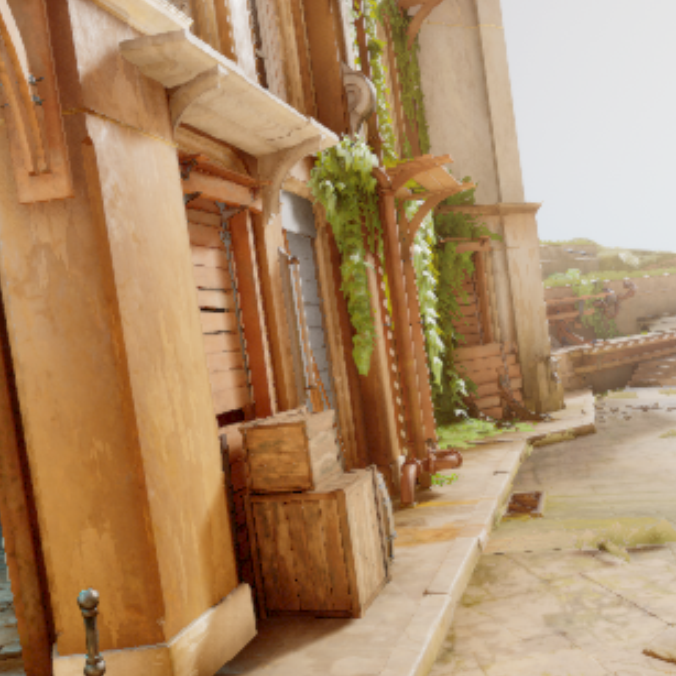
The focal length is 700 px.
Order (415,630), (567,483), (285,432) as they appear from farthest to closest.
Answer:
(567,483) > (285,432) > (415,630)

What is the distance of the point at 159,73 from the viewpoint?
490cm

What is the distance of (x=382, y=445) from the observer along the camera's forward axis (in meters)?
9.30

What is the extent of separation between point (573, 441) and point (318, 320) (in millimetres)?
5934

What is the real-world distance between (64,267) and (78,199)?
16.2 inches

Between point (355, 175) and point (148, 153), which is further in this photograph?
point (355, 175)

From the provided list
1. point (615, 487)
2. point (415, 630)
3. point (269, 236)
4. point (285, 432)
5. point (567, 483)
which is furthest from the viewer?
point (567, 483)

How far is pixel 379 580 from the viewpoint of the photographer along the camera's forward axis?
5728 mm

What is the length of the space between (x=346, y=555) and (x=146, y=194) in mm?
2936

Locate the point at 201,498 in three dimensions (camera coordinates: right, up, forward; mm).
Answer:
(-946, -1120, 4762)

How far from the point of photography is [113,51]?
15.0 feet

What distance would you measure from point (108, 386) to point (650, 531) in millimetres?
5070

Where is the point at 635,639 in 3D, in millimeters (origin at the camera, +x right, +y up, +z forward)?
(1971, -2018, 4629)

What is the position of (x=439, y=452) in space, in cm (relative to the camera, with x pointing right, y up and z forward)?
(136, -158, 952)

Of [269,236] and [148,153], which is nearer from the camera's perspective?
[148,153]

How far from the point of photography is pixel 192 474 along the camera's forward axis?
15.4 ft

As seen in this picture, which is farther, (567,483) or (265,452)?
(567,483)

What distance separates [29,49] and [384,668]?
4.27 m

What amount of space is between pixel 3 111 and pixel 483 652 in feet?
15.1

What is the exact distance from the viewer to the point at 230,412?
665cm

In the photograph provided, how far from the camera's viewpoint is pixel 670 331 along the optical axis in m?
23.4

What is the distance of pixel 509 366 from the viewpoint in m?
15.2

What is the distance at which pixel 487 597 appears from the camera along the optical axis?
18.6ft
